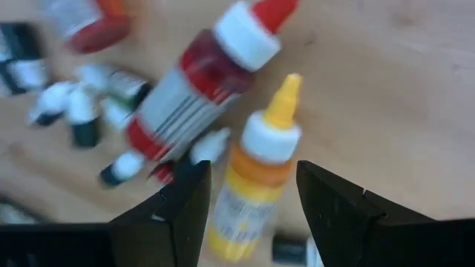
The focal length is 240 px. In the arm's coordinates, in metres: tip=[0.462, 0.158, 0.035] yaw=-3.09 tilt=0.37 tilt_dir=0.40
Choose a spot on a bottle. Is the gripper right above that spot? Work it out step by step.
Bottle: pixel (257, 173)
Where the gripper would land: (262, 170)
Offset right in the image ≈ -0.002 m
Offset up in the image ≈ -0.003 m
Image right, in the arm's axes = (cos(yaw), sin(yaw)) = (cos(-3.09), sin(-3.09)) = (-0.999, -0.052)
Image up, in the arm's axes = (-sin(yaw), cos(yaw)) = (0.052, -0.999)
Move = offset right × image right + offset up × image up = -0.002 × (-0.999, -0.052) + (-0.003) × (0.052, -0.999) = (0.002, 0.003) m
New position = tip + move = (0.462, 0.158) + (0.002, 0.003) = (0.464, 0.161) m
Distance to move = √(0.002² + 0.003²) = 0.004 m
Lined up (within 0.02 m)? 0.004 < 0.02, so yes
